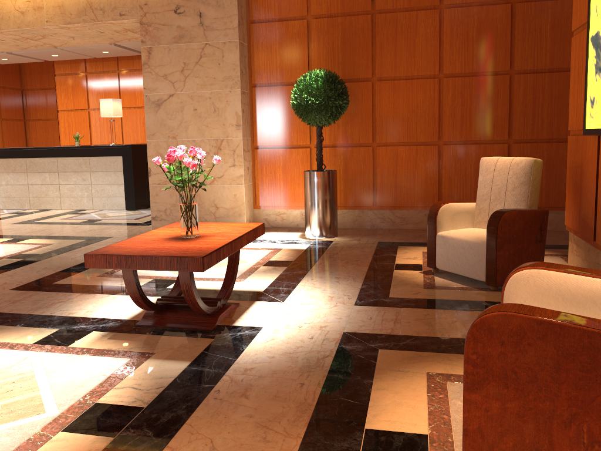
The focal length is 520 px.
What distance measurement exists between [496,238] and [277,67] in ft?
12.8

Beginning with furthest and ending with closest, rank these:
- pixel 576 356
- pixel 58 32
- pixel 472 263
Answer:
pixel 58 32 → pixel 472 263 → pixel 576 356

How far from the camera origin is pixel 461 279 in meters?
4.18

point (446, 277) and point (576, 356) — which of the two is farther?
point (446, 277)

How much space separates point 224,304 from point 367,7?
14.4 ft

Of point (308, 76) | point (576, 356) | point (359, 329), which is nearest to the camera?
point (576, 356)

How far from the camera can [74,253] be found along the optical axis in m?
5.59

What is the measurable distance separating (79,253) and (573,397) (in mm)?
5116

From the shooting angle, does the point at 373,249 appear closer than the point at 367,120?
Yes

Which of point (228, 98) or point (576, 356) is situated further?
point (228, 98)

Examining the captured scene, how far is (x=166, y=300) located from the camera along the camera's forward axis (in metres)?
3.47

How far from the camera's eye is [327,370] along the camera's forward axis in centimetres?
259

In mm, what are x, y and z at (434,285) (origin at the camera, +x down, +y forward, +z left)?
(627, 4028, -1039)

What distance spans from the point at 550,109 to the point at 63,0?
6279 millimetres

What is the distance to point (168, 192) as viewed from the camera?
6861mm

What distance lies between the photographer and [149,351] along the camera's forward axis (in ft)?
9.47

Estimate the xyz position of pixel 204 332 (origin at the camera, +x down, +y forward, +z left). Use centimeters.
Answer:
(77, 316, 58)

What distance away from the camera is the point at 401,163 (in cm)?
647

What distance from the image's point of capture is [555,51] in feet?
19.5

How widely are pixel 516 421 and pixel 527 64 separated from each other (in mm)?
5325

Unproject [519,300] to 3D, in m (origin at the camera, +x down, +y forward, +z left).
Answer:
(0.40, 2.18, -0.92)

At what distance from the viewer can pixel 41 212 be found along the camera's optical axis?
30.3 ft

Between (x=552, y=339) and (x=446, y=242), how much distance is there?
2.69m
